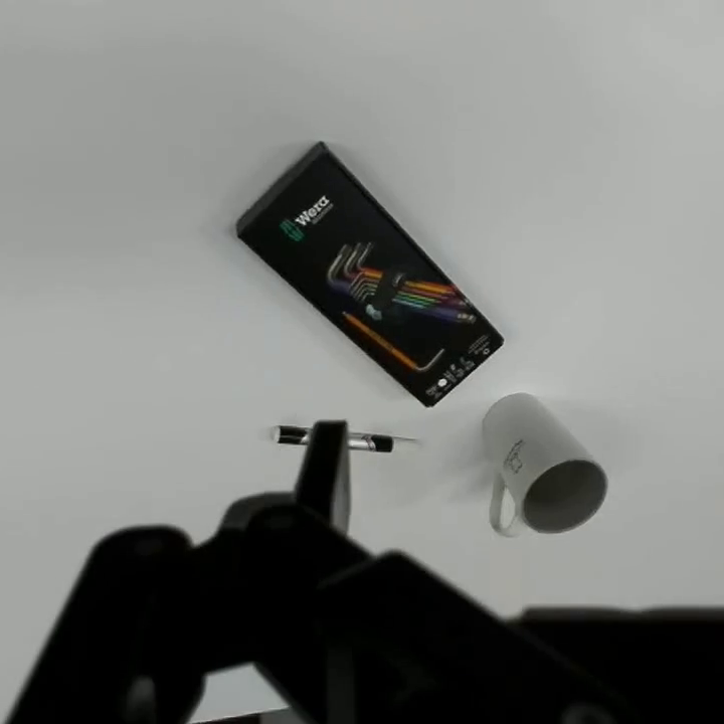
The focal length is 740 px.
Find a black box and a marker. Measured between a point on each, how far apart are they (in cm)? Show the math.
Black box: at (317, 227), depth: about 58.3 cm
Marker: at (291, 435), depth: about 69.8 cm
Offset in the image plane: about 18.0 cm
Depth offset = 69.8 - 58.3 = 11.5 cm
Total distance = sqrt(offset in the image plane^2 + depth offset^2) = sqrt(18.0^2 + 11.5^2) = 21.4 cm
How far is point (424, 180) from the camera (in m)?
0.621
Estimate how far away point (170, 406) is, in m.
0.657
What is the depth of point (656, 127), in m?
0.655
